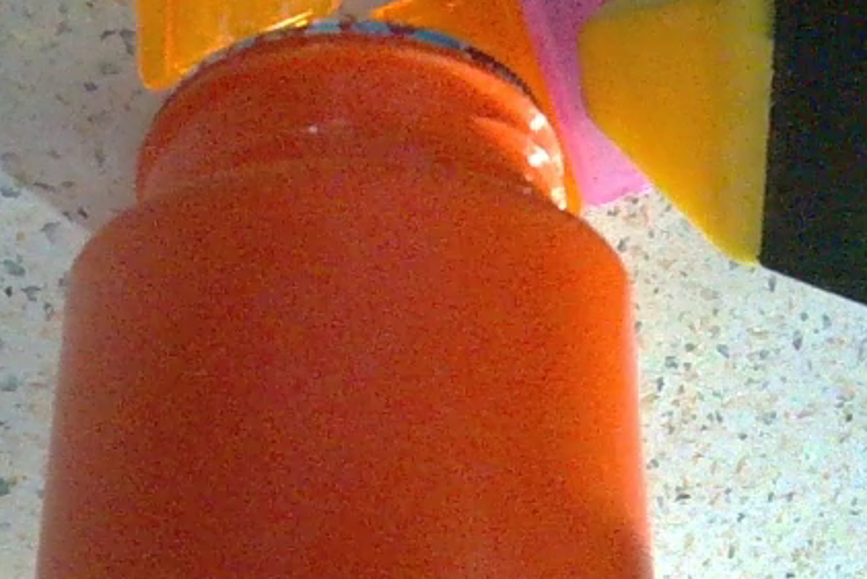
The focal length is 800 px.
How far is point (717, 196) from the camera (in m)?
0.10
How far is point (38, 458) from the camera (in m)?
0.12
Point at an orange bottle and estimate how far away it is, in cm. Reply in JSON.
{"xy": [347, 493], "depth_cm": 5.1}
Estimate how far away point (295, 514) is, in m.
0.05
